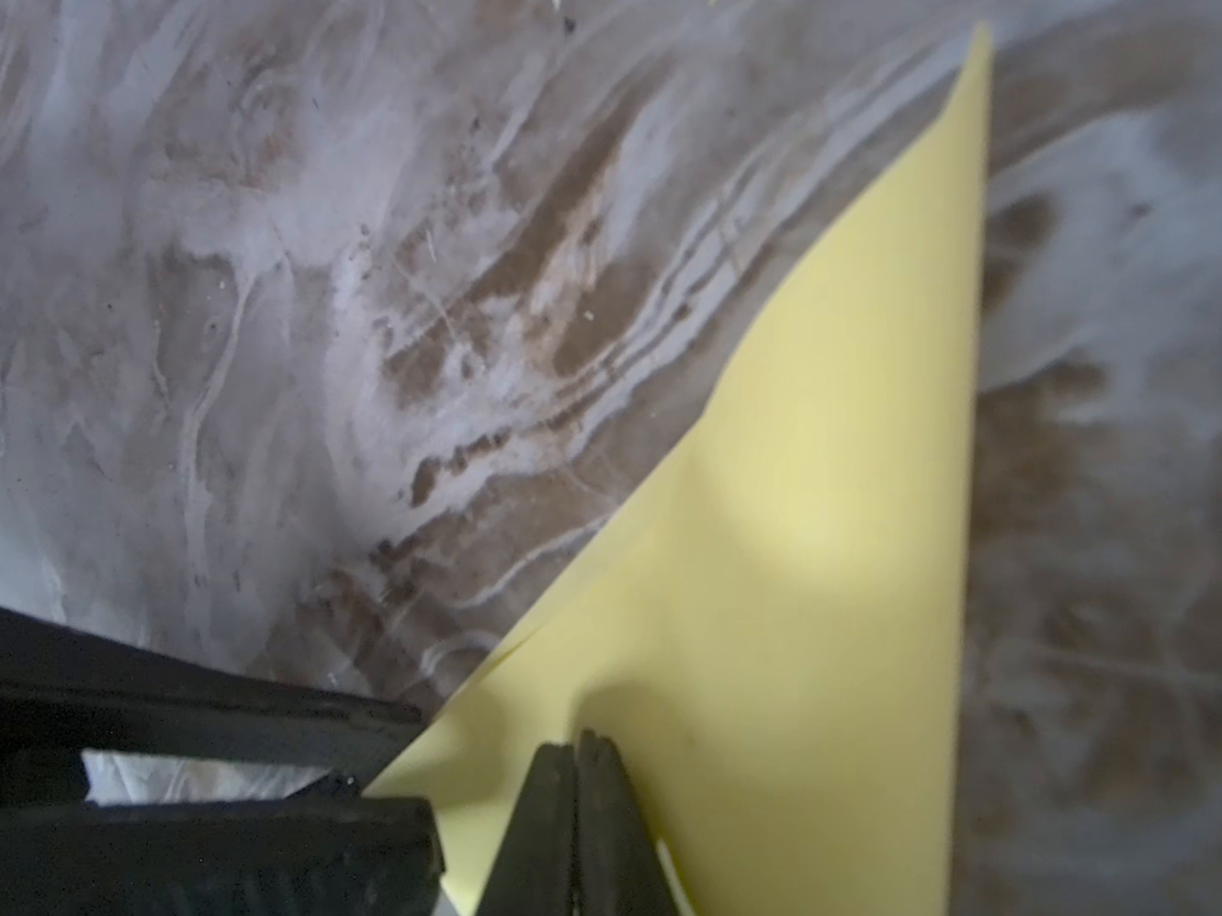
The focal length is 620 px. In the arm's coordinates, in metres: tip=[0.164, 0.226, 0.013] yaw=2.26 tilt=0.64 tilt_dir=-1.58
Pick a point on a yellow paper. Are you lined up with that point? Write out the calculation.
Yellow paper: at (748, 628)
Going straight down, the gripper lands at: (593, 763)
Offset right in the picture ≈ 0.024 m
Offset up in the picture ≈ 0.026 m
Picture right, in the arm's axes = (cos(yaw), sin(yaw)) = (cos(2.26), sin(2.26)) = (-0.636, 0.772)
Picture up, in the arm's axes = (-sin(yaw), cos(yaw)) = (-0.772, -0.636)
Move = offset right · picture right + offset up · picture up = 0.024 · (-0.636, 0.772) + 0.026 · (-0.772, -0.636) = (-0.035, 0.002) m
New position = tip + move = (0.164, 0.226) + (-0.035, 0.002) = (0.129, 0.228) m
Distance to move = √((-0.035)² + 0.002²) = 0.035 m
Lined up (within 0.02 m)? 0.035 ≥ 0.02, so no
